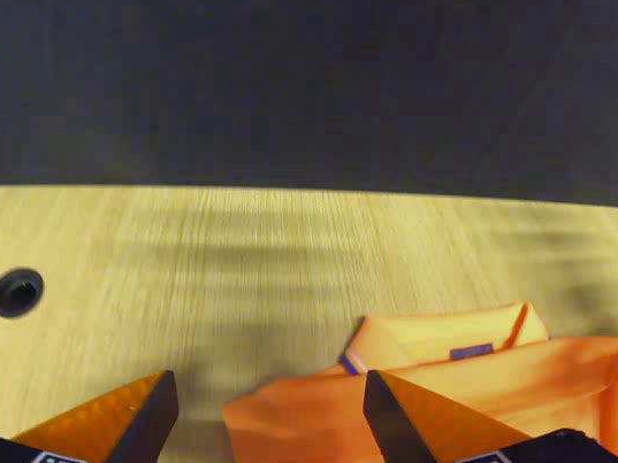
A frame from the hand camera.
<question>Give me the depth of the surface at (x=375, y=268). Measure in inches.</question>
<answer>Roughly 12.0 inches from the viewpoint.</answer>
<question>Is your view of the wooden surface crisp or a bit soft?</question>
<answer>A bit soft and grainy</answer>
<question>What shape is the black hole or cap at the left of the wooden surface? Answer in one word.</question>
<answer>Round</answer>
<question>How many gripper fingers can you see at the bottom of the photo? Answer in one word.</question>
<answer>Two</answer>
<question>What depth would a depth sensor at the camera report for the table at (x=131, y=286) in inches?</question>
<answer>Roughly 10.3 inches from the viewpoint.</answer>
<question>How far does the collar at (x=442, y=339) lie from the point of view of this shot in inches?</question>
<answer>9.7 inches.</answer>
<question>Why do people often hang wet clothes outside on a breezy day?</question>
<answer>Moving air carries moisture away, so the clothes dry faster.</answer>
